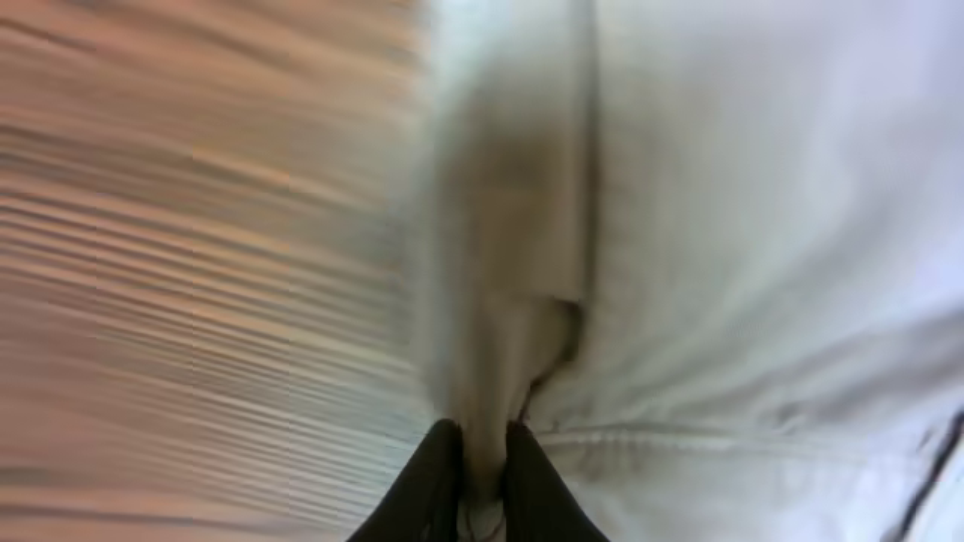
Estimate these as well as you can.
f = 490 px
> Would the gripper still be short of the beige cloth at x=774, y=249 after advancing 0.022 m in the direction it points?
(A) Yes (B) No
(A)
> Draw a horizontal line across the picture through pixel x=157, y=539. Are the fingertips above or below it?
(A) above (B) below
(A)
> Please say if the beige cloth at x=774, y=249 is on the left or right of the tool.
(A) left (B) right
(B)
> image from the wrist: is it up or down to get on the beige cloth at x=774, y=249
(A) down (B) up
(B)
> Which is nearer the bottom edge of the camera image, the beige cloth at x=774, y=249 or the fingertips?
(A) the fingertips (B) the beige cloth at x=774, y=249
(A)
